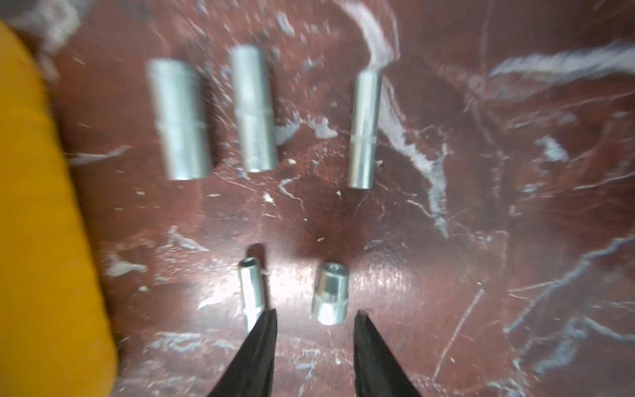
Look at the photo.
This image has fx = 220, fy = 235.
**If the robot turns its camera a little to the right, does the slim silver steel socket near 173,79 move toward the middle of the view?**
no

**Looking from the camera, on which side of the short socket near 329,305 would you fail to find the slim silver steel socket near 173,79, right or left?**
right

